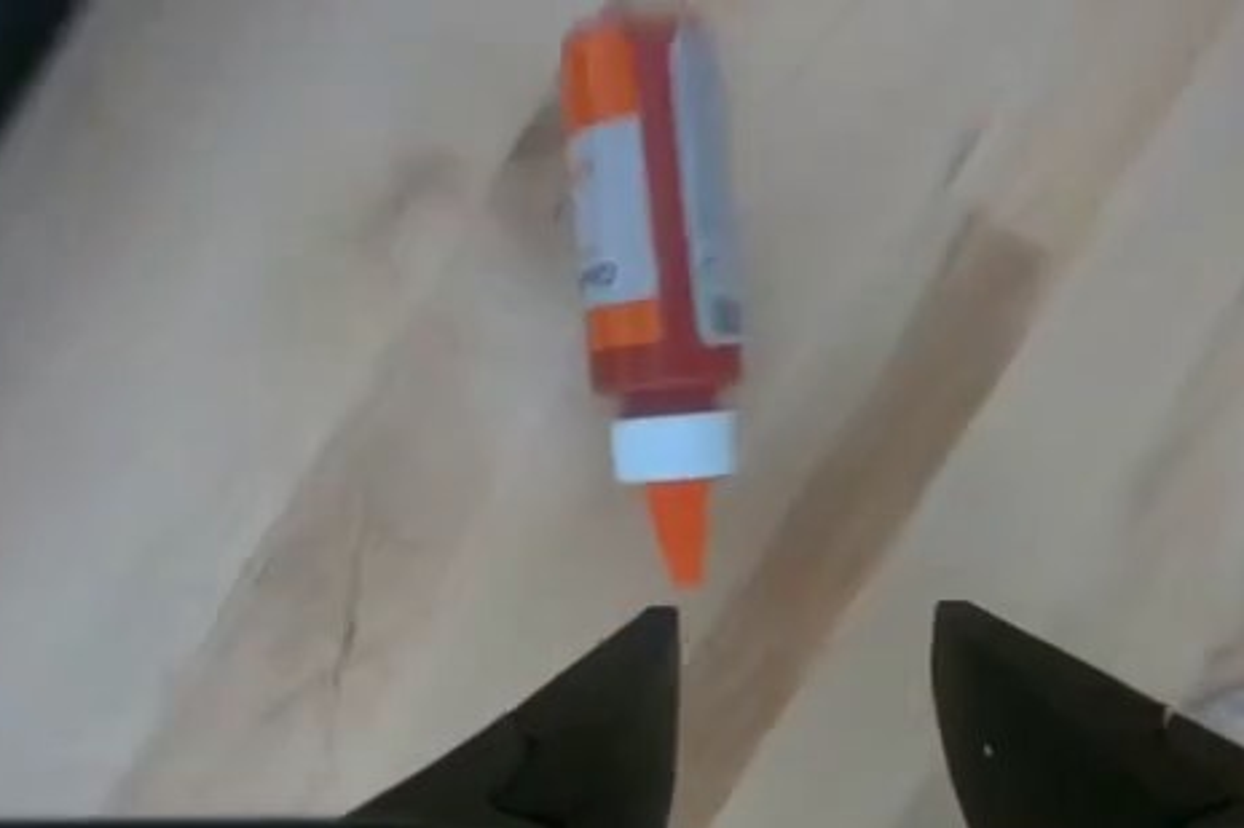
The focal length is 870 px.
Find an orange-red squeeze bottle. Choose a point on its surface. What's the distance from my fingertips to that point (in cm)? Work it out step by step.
Where the fingertips would meet: pixel (818, 642), depth ≈ 11.0 cm
Orange-red squeeze bottle: pixel (655, 245), depth ≈ 17.9 cm
Forward = object depth - fingertip depth = 17.9 - 11.0 = 6.9 cm
Right of the fingertips ≈ -2.7 cm
Down from the fingertips ≈ -7.0 cm
Straight-line distance = sqrt(forward^2 + right^2 + down^2) = sqrt(6.9^2 + (-2.7)^2 + (-7.0)^2) = 10.2 cm
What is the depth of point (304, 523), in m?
0.210
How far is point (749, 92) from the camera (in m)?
0.214
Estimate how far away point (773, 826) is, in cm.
23.0
